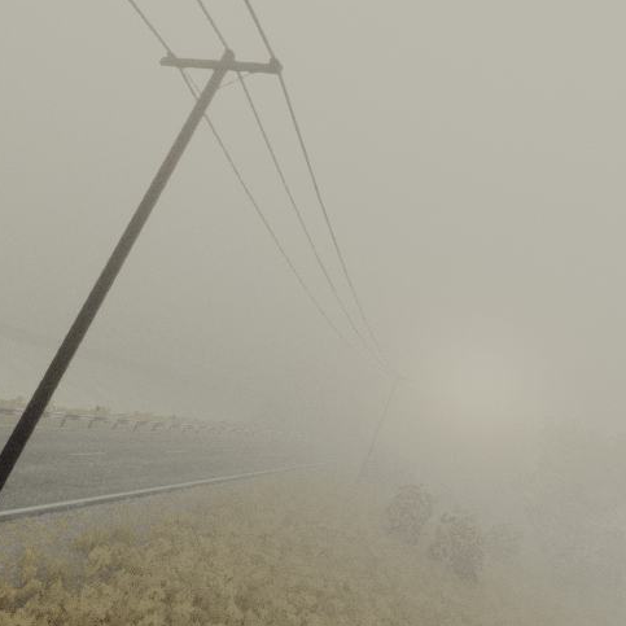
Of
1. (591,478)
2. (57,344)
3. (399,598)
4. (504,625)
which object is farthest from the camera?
(57,344)

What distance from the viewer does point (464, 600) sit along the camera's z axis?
69.6 ft

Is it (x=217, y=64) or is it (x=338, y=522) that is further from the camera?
(x=338, y=522)

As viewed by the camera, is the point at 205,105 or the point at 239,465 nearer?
the point at 205,105

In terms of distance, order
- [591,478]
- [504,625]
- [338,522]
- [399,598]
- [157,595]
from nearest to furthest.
[157,595] < [399,598] < [504,625] < [338,522] < [591,478]

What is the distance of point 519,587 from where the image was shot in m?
27.4

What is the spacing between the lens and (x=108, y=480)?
59.3 feet

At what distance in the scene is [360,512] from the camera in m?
30.9

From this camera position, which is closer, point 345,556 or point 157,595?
point 157,595

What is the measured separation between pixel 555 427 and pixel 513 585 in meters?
17.3

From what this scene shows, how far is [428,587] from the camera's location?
20.8 m

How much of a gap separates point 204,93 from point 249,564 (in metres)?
15.6

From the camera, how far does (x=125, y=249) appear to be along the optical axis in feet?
24.1

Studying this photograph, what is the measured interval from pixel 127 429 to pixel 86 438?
6.52 m

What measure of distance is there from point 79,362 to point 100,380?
10628 mm
